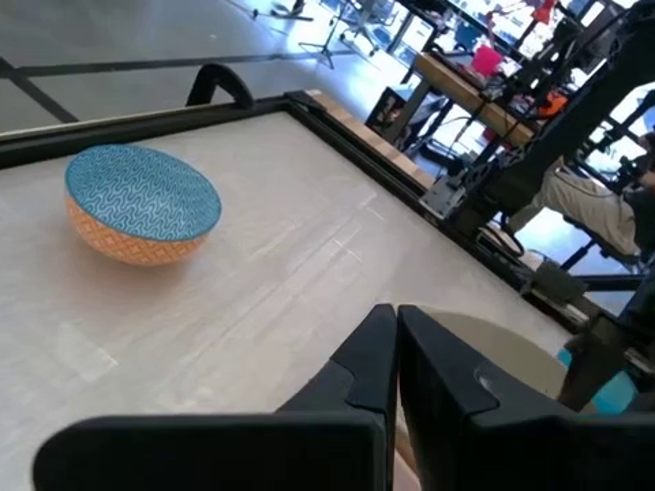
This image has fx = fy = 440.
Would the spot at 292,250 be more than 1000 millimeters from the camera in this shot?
Nope.

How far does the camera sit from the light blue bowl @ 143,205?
Close to 38.6 centimeters.

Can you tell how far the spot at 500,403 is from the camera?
5.9 centimeters, roughly.

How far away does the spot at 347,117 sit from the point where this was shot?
That's 80.7 centimeters.

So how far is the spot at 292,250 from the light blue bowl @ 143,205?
Somewhere around 16.6 centimeters.

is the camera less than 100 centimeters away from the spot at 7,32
Nope.

